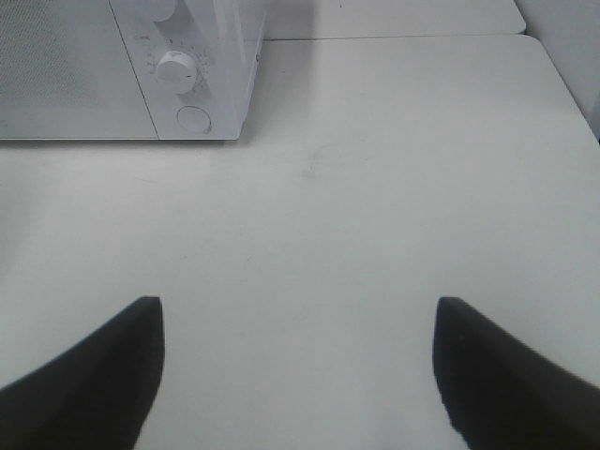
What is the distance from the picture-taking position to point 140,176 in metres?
0.518

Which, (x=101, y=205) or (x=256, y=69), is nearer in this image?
(x=101, y=205)

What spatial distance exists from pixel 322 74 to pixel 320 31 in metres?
0.118

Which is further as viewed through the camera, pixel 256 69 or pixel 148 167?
pixel 256 69

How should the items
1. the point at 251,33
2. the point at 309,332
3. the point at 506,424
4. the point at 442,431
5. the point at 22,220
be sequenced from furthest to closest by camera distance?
the point at 251,33
the point at 22,220
the point at 309,332
the point at 442,431
the point at 506,424

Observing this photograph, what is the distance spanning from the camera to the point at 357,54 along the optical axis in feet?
2.191

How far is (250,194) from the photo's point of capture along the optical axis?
49.0cm

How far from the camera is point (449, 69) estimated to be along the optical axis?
2.066 ft

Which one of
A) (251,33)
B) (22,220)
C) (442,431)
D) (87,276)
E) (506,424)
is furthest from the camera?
(251,33)

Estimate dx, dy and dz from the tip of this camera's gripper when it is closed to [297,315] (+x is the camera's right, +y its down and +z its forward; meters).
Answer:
(-0.003, 0.060, 0.271)

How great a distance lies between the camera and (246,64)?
547mm

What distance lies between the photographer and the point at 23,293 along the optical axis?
0.421 metres

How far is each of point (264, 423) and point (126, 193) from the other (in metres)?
0.285

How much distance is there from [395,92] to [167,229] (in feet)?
1.095

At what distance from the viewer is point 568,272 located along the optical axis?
0.407 m

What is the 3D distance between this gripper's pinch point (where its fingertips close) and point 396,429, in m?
0.250

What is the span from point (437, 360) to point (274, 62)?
0.601 m

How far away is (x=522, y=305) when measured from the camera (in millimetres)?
387

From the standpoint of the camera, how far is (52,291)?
16.57 inches

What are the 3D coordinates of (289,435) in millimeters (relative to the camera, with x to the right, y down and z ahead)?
(-8, 160, 329)

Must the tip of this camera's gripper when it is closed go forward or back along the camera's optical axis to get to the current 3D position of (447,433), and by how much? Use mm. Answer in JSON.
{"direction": "forward", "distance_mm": 203}

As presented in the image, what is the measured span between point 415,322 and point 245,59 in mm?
347

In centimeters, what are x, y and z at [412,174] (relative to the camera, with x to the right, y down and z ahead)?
(11.9, -3.4, 49.8)

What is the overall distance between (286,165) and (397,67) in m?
0.240

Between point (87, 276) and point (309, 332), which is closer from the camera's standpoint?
point (309, 332)

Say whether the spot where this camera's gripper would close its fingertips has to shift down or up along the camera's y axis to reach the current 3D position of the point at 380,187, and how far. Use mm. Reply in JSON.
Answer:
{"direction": "up", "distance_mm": 51}

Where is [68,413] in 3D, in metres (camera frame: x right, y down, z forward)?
(-0.035, 0.031, 0.071)
